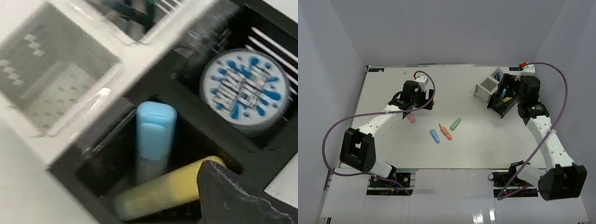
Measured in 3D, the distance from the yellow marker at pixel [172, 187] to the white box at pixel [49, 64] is 6.4 inches.
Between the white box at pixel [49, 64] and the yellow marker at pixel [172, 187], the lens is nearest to the yellow marker.
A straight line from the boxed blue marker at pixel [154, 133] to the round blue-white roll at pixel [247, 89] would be 3.5 inches long.
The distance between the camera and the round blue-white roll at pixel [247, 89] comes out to 12.7 inches.
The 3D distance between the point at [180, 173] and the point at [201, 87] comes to 2.8 inches.
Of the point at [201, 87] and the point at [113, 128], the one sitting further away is the point at [201, 87].
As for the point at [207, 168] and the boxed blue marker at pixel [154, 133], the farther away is the boxed blue marker at pixel [154, 133].
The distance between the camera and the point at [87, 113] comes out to 11.0 inches.
